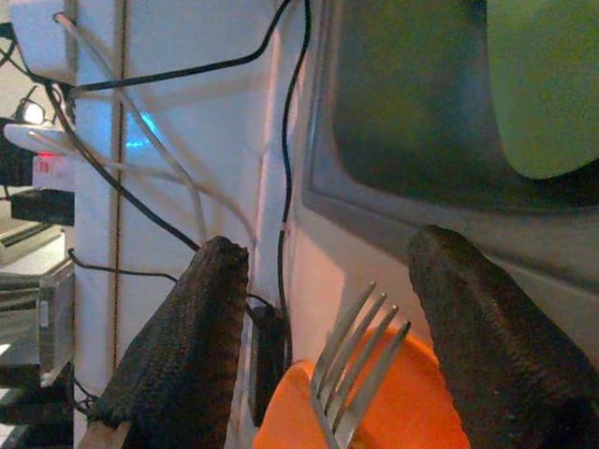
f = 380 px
Compared with the silver metal fork near column 357, row 406, the surface at column 307, row 161 is farther from the lens by 26.2 cm.
Between the surface at column 82, row 87 and the surface at column 287, row 196, the lens is nearest to the surface at column 82, row 87.
The distance between the lens and the surface at column 249, row 73 is 43.4 cm.
The segment joining the surface at column 48, row 64 and the silver metal fork near column 357, row 406 has a length of 41.6 cm.
The z-distance from the camera to the surface at column 412, row 250 is 10.5 cm.
By my estimate, the surface at column 48, row 64 is 36.2 cm from the camera.
The surface at column 320, row 169 appears at a camera distance of 36.3 cm.
